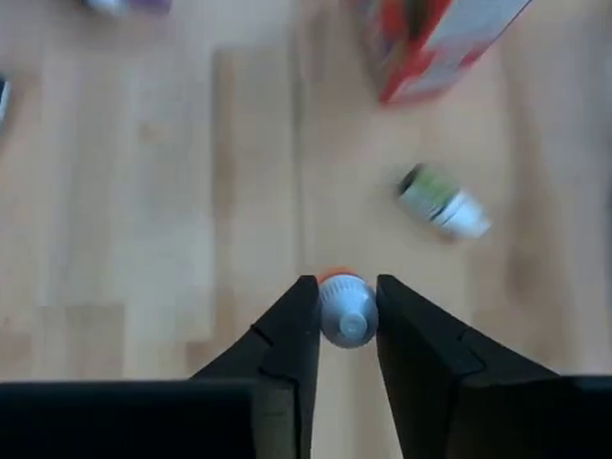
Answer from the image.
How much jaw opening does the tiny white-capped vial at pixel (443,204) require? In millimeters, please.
23 millimetres
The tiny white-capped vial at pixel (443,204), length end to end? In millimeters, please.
51 millimetres
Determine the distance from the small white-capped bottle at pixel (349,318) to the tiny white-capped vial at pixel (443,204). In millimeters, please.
132 millimetres
